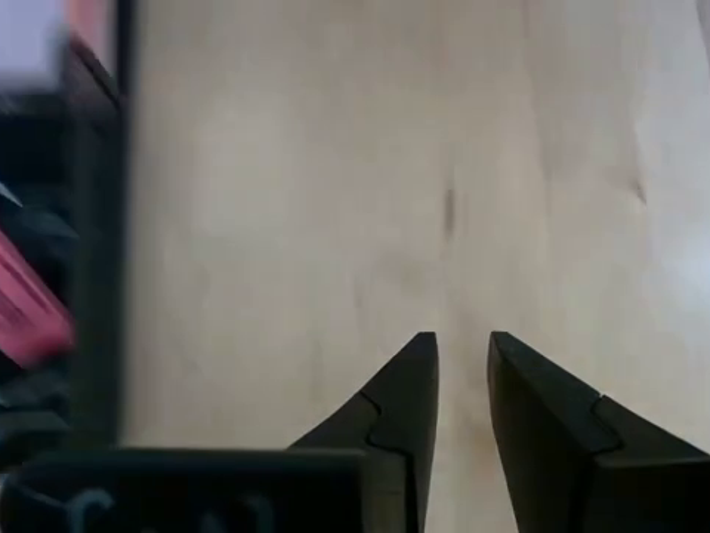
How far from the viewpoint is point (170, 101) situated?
191mm

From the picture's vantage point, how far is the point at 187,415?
0.536 feet

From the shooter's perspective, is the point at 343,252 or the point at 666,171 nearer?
the point at 343,252

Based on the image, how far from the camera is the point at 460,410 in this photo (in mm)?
170

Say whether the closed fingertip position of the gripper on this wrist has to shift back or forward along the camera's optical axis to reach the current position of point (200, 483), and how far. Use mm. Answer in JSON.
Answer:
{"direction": "back", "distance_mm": 71}

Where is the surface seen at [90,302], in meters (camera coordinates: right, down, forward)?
(-0.079, 0.011, 0.152)

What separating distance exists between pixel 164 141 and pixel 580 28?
19.2cm

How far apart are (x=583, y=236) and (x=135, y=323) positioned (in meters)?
0.17

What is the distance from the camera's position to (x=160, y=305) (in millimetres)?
172

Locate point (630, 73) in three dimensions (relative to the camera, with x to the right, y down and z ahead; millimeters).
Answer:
(131, -92, 214)

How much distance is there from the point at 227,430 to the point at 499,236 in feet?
0.40

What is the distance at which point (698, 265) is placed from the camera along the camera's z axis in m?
0.19

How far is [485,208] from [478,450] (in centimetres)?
9.3

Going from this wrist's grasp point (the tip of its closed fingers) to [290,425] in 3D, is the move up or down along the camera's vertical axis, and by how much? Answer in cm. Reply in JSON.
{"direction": "down", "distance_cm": 3.4}

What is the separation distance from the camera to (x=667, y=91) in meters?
0.21

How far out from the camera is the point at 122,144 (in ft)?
0.59

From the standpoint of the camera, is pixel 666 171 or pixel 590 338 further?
pixel 666 171

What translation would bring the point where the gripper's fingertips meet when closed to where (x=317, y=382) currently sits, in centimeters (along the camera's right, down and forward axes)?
(-3.4, 2.0, 6.1)

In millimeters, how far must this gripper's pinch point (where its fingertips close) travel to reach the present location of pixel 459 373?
71

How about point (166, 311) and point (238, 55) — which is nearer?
point (166, 311)

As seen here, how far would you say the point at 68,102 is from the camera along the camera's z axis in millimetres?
158

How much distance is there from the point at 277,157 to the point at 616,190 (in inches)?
5.67

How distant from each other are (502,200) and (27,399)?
6.95 inches

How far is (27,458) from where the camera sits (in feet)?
0.50

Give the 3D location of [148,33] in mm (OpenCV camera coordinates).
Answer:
(-81, -92, 198)
